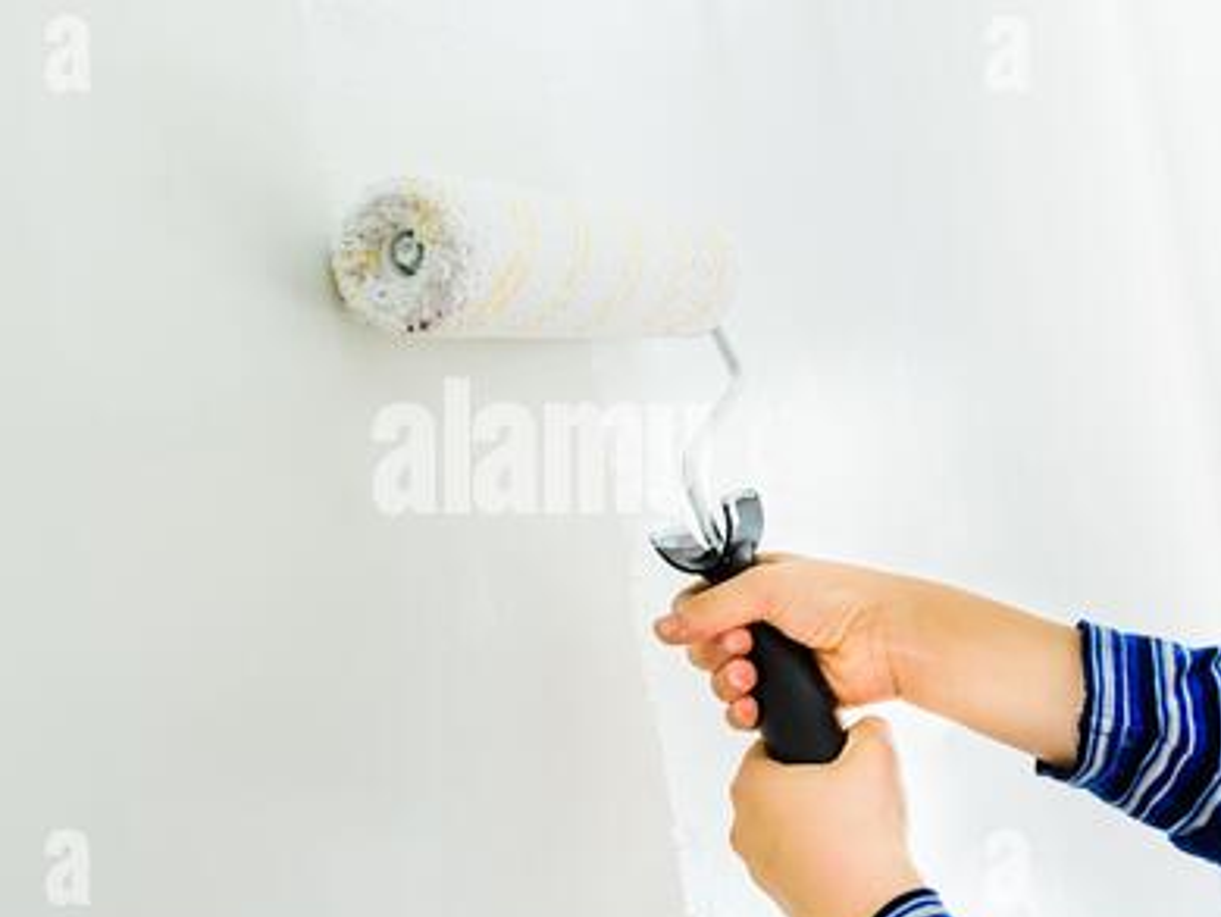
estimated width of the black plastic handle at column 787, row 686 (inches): 1.2
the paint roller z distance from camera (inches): 38.2
